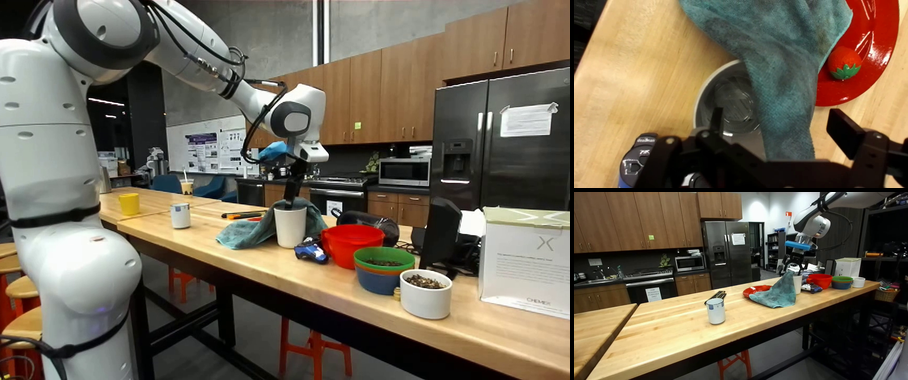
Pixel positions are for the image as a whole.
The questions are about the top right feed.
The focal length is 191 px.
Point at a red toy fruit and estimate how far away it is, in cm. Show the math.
Pixel: (844, 63)
Opposite edges: (832, 52), (855, 74)
Size in the image = √((855 − 832)² + (74 − 52)²) = 32 px
Actual size ≈ 4.6 cm
Distance from the camera = focal length × actual size ÷ size in the image = 191 × 4.6 ÷ 32 = 27.5 cm
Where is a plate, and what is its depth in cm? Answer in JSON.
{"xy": [884, 44], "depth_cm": 30.4}
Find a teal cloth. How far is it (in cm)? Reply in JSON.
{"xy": [780, 73], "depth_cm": 14.4}
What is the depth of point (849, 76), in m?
0.279
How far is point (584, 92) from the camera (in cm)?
23.3
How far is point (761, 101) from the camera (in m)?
0.138
